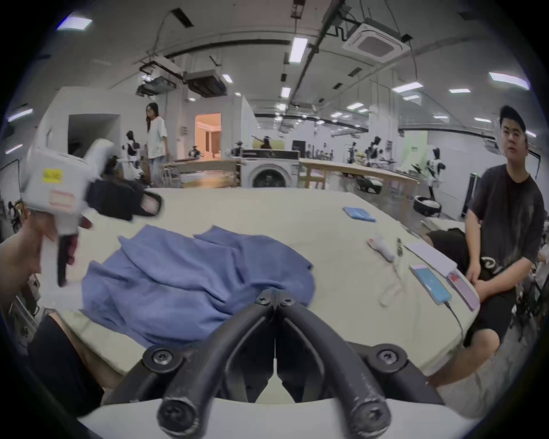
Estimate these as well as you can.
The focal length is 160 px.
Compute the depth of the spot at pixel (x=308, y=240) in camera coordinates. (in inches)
Its depth is about 19.7 in.
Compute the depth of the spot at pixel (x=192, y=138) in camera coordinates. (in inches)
Its depth is about 218.2 in.
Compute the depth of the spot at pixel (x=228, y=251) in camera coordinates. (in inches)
Its depth is about 15.4 in.
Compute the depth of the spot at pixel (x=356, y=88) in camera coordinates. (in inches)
Its depth is about 202.4 in.
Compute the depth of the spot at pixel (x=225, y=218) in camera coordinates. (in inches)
Its depth is about 24.7 in.
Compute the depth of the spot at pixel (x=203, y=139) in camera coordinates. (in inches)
Its depth is about 228.6 in.
